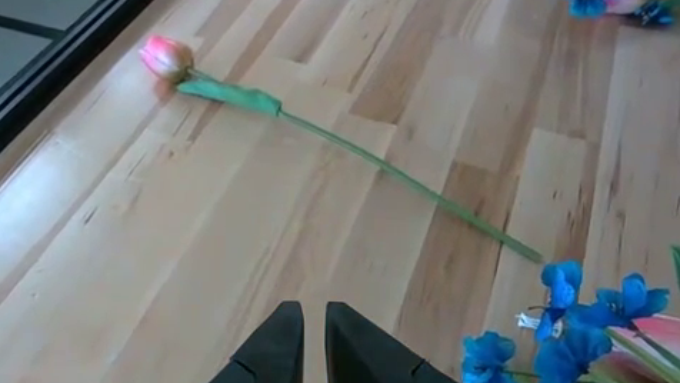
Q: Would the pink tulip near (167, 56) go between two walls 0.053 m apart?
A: Yes
